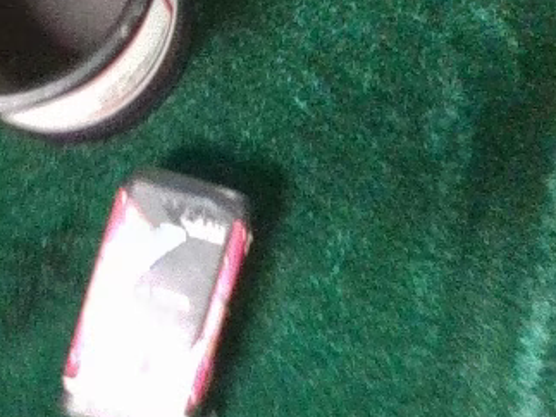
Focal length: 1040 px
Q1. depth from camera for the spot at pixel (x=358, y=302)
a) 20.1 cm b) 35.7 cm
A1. b) 35.7 cm

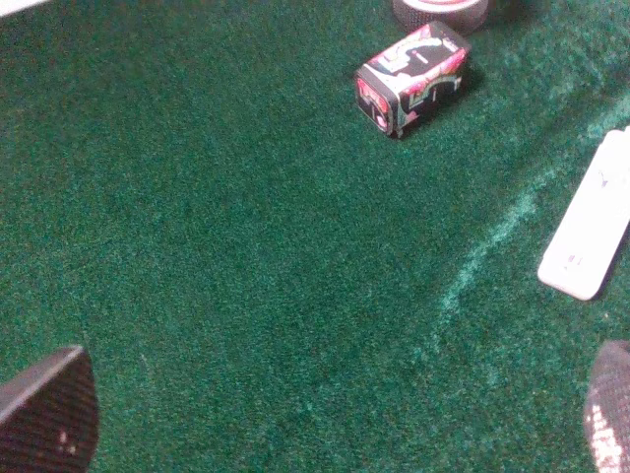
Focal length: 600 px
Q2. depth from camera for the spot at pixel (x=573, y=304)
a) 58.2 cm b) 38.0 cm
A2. b) 38.0 cm

